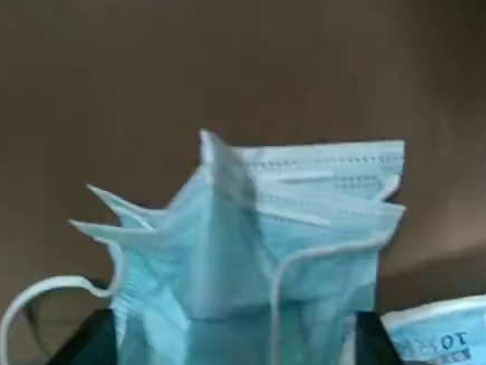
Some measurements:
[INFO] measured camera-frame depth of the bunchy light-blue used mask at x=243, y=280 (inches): 6
